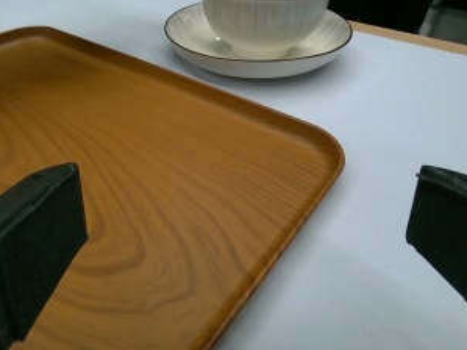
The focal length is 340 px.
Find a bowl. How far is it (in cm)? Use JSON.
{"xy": [264, 11], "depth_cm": 32.9}
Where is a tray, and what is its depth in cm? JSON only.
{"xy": [210, 172], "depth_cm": 25.9}
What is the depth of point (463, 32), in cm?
135.1
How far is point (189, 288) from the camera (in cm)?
19.2
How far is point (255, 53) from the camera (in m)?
0.384
